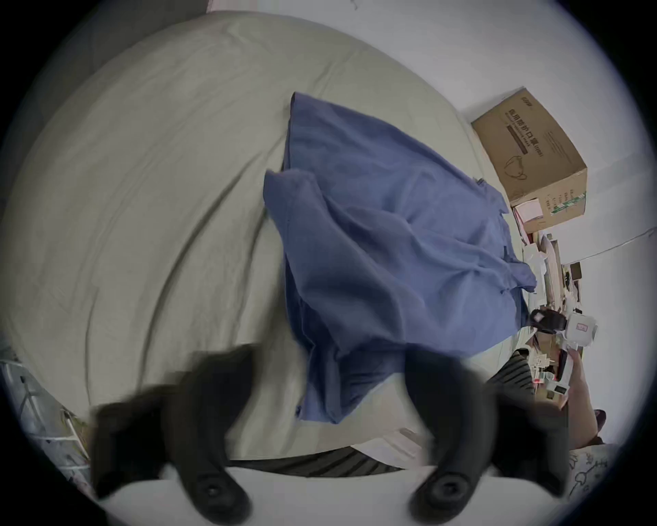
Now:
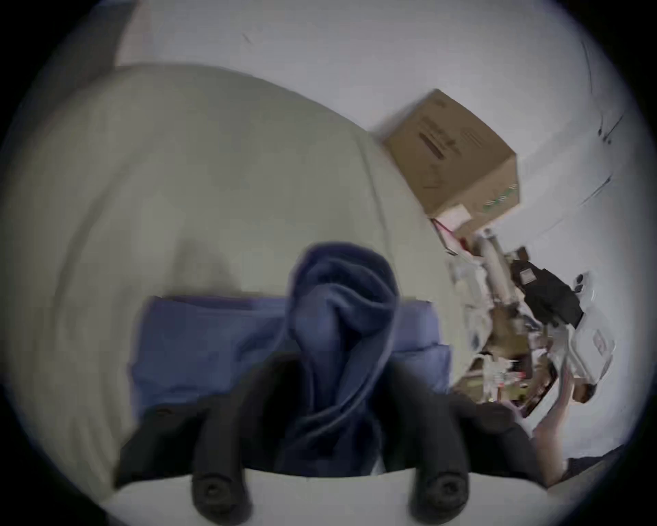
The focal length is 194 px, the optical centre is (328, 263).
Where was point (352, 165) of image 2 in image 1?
[463, 145]
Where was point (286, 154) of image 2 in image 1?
[430, 126]
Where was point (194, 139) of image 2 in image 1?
[375, 95]
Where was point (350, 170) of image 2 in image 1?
[463, 148]
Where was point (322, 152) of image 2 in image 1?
[445, 130]
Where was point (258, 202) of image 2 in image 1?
hidden
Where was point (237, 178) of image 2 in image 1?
[416, 136]
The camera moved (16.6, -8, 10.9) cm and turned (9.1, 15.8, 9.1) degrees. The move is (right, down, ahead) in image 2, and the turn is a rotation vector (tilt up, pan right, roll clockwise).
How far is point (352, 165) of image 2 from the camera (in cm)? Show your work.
Match in image 1: (463, 145)
Lens distortion: too large to triangulate
Depth by eye ≈ 51.0 cm
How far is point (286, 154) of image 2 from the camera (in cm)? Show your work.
Match in image 1: (430, 126)
Lens distortion: too large to triangulate
Depth by eye ≈ 33.6 cm
